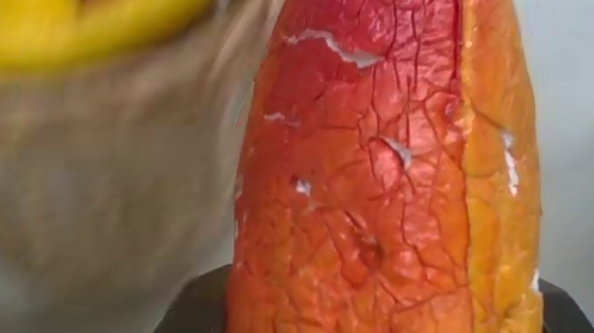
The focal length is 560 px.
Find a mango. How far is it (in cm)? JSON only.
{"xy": [381, 294], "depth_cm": 5.9}
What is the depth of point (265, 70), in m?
0.07
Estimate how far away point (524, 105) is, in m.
0.07
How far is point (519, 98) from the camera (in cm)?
6.9
